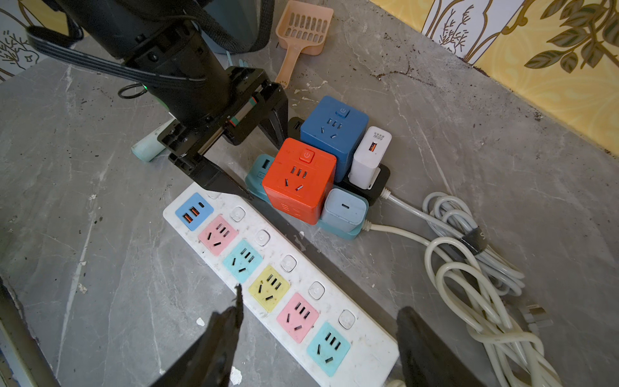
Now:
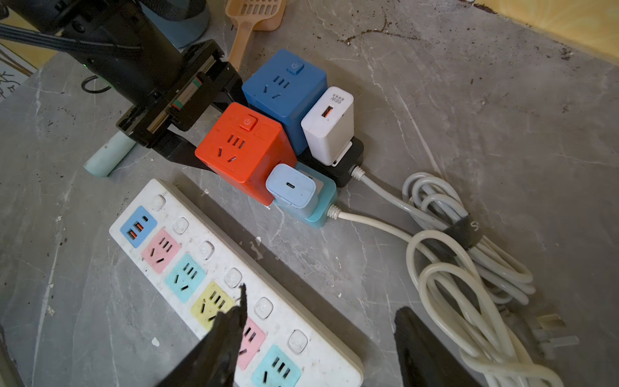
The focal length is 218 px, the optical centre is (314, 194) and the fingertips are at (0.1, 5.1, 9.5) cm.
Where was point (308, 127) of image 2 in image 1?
[360, 159]
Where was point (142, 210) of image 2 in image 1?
[198, 197]
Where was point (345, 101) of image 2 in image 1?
[385, 138]
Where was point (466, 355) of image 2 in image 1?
[473, 331]
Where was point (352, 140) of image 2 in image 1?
[379, 166]
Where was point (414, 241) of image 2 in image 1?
[431, 245]
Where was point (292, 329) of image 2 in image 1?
[341, 309]
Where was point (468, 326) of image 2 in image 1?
[474, 312]
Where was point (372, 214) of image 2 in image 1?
[397, 225]
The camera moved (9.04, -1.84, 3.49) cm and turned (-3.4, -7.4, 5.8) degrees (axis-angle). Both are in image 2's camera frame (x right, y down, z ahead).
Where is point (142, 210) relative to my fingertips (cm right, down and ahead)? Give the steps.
Match in image 1: (198, 197)
Lens distortion: small
Without the rotation = (198, 197) rotated by (3.4, 7.4, -5.8) degrees = (232, 194)
Shift in x = 232 − 142 = 90 px
Pixels from centre = 232 − 314 = -82 px
Depth = (focal length × move right − pixels from centre × move ahead) ÷ shift = (218 × 9.04 − (-82) × 3.49) ÷ 90 = (1970.72 − (-286.18)) ÷ 90 = 2256.9 ÷ 90 = 25.1 cm
Right of the camera ≈ -19.9 cm
Down from the camera ≈ 1.7 cm
Offset = (right, down, depth) − fingertips = (-19.9, 1.7, 25.1) − (0.1, 5.1, 9.5) = (-20.0, -3.4, 15.6) cm
Between the fingers? no
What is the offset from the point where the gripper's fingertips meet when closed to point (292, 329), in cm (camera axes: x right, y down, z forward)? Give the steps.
Match in image 1: (341, 309)
Lens distortion: small
Without the rotation = (341, 309) rotated by (3.4, 7.4, -5.8) degrees = (380, 291)
Shift in x = 380 − 292 = 88 px
Pixels from centre = 380 − 314 = 66 px
Depth = (focal length × move right − pixels from centre × move ahead) ÷ shift = (218 × 9.04 − 66 × 3.49) ÷ 88 = (1970.72 − 230.34) ÷ 88 = 1740.38 ÷ 88 = 19.8 cm
Right of the camera ≈ -2.0 cm
Down from the camera ≈ 11.5 cm
Offset = (right, down, depth) − fingertips = (-2.0, 11.5, 19.8) − (0.1, 5.1, 9.5) = (-2.1, 6.4, 10.3) cm
Between the fingers? no
